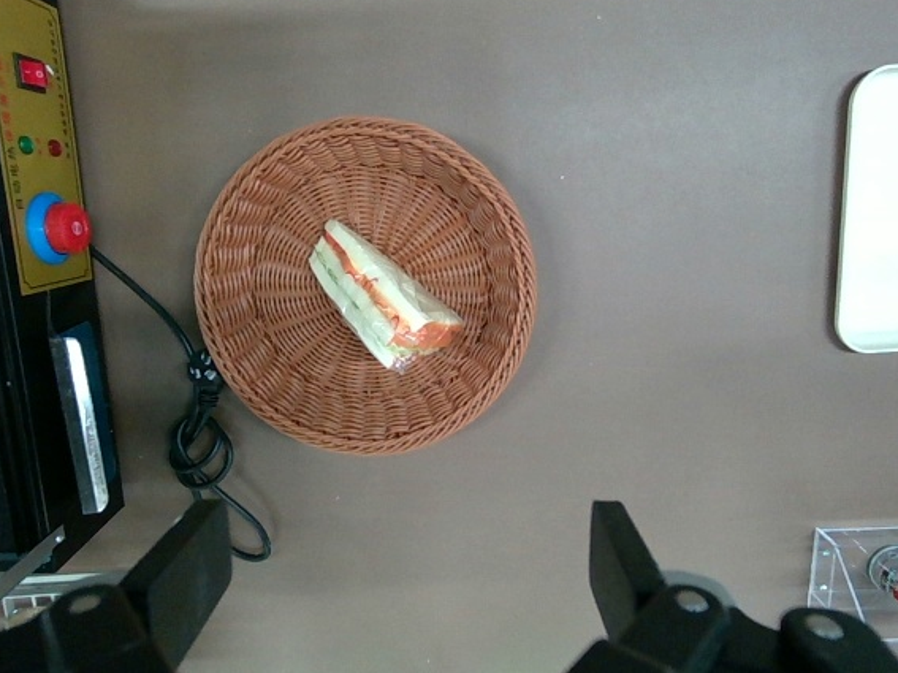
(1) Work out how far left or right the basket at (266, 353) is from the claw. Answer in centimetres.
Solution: 16.5 left
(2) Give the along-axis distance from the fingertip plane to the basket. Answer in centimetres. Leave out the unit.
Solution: 40.2
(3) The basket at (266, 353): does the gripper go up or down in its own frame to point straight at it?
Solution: down
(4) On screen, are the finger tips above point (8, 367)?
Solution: no
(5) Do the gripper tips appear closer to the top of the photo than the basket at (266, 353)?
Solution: no
